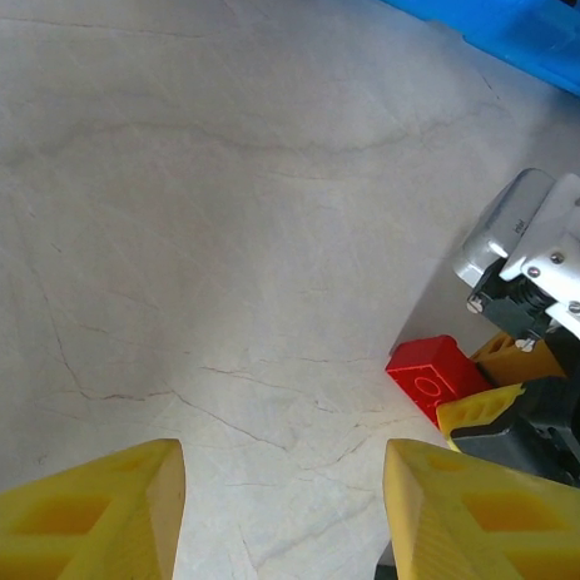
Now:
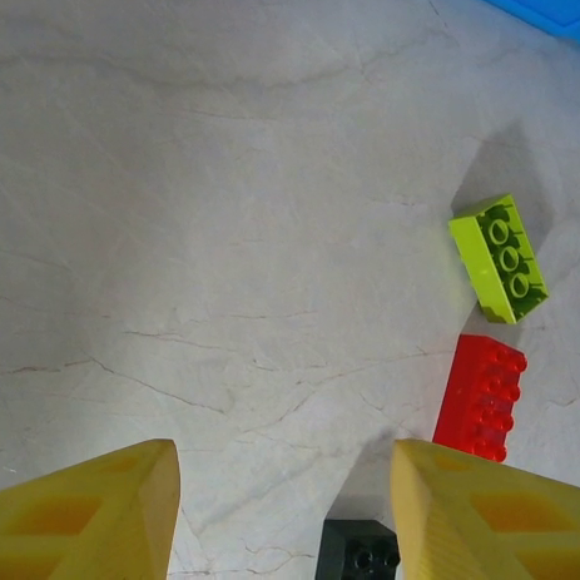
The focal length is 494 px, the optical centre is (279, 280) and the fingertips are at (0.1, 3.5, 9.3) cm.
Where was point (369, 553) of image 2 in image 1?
out of view
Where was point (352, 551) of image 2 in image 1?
out of view
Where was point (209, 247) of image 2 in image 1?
[280, 294]
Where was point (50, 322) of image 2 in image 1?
[139, 355]
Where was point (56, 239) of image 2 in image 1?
[149, 281]
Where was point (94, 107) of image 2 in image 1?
[188, 166]
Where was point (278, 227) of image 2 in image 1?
[342, 278]
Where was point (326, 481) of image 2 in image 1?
[379, 525]
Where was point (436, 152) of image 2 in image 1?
[489, 212]
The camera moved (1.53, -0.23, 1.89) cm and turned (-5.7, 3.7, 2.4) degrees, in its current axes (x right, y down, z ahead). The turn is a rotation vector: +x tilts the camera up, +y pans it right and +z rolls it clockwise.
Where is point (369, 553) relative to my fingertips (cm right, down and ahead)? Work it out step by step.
In image 1: out of view, so can't triangulate
Depth ~ 21.7 cm
Right of the camera = (x - centre x) * depth / focal length = (369 - 279) * 21.7 / 494 = 4.0 cm
Down from the camera = (y - centre y) * depth / focal length = (553 - 280) * 21.7 / 494 = 12.0 cm
From the fingertips = (right, down, depth) - fingertips = (4.0, 12.0, 21.7) - (0.1, 3.5, 9.3) = (3.9, 8.5, 12.4) cm
Between the fingers? no
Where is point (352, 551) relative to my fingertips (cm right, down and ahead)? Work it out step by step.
In image 1: out of view, so can't triangulate
Depth ~ 21.5 cm
Right of the camera = (x - centre x) * depth / focal length = (352 - 279) * 21.5 / 494 = 3.2 cm
Down from the camera = (y - centre y) * depth / focal length = (551 - 280) * 21.5 / 494 = 11.8 cm
From the fingertips = (right, down, depth) - fingertips = (3.2, 11.8, 21.5) - (0.1, 3.5, 9.3) = (3.1, 8.3, 12.2) cm
Between the fingers? no
